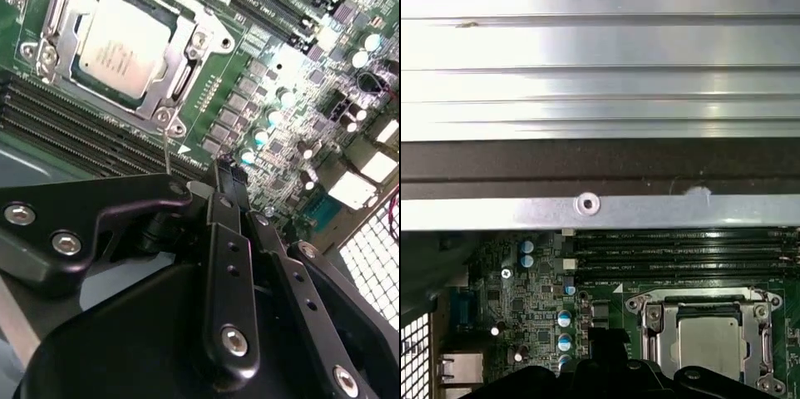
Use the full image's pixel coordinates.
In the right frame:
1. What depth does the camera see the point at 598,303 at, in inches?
8.3
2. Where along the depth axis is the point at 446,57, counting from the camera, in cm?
23.8
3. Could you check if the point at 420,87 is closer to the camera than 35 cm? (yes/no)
Yes.
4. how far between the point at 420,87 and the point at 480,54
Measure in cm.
5.1
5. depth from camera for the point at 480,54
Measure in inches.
9.5
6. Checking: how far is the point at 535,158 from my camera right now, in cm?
6.7
